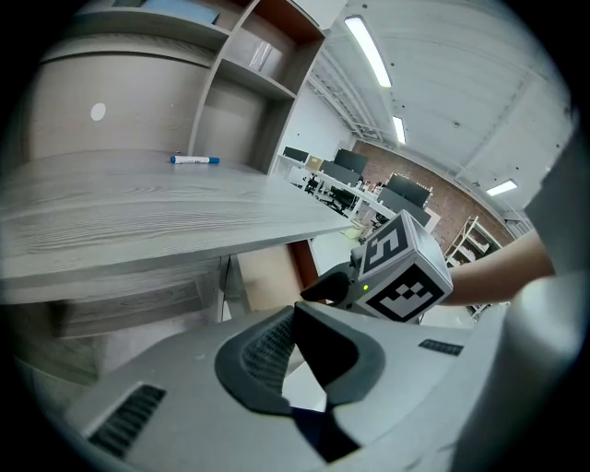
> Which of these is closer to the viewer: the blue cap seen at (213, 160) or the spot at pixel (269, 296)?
spot at pixel (269, 296)
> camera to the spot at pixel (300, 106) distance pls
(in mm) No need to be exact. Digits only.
2657
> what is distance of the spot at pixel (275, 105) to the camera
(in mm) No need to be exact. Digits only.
390
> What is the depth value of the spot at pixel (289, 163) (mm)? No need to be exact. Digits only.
3393
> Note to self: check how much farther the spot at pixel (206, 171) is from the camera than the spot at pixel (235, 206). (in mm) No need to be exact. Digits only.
85
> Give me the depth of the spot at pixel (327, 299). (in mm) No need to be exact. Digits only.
213
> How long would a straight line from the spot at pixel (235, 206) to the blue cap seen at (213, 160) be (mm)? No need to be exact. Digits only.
265
